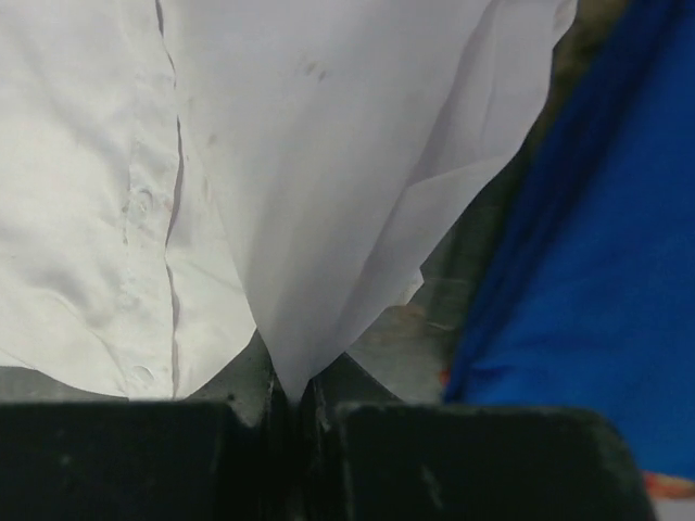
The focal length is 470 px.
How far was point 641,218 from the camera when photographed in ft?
0.629

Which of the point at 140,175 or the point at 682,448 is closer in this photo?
the point at 140,175

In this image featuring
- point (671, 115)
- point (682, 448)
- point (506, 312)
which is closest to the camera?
point (671, 115)

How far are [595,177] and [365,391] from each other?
0.154 meters

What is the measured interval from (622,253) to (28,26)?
0.271 meters

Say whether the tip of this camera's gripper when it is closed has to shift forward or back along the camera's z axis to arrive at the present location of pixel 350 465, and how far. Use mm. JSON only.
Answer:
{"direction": "back", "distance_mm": 117}

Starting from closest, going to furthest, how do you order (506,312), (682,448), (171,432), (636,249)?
(171,432), (636,249), (506,312), (682,448)

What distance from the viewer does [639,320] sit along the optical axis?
0.213 meters

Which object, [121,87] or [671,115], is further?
[121,87]

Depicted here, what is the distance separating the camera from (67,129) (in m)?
0.210

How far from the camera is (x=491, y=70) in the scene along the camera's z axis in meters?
0.195

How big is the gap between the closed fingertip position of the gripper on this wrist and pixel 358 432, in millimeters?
117

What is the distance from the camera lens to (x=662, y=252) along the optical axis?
0.200 meters

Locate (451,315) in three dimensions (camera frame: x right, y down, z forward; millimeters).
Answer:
(64, 34, 300)

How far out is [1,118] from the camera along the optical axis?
0.680 ft

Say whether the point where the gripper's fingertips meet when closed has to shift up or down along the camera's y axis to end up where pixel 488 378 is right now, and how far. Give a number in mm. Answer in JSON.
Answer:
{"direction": "down", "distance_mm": 40}

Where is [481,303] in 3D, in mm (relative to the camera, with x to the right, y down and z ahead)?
(69, 22, 251)

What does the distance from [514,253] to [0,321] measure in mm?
274

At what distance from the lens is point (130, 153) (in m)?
0.211

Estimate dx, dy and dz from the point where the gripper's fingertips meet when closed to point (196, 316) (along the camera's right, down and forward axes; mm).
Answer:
(-61, 11, 85)

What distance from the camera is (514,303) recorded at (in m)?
0.222

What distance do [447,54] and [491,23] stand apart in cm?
2.7

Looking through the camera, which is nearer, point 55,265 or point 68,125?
point 68,125

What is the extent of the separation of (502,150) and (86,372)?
0.241 meters

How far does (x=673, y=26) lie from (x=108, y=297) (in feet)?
0.871

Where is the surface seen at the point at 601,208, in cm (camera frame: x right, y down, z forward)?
(9.7, -2.0, 19.0)

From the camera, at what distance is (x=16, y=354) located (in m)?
0.248
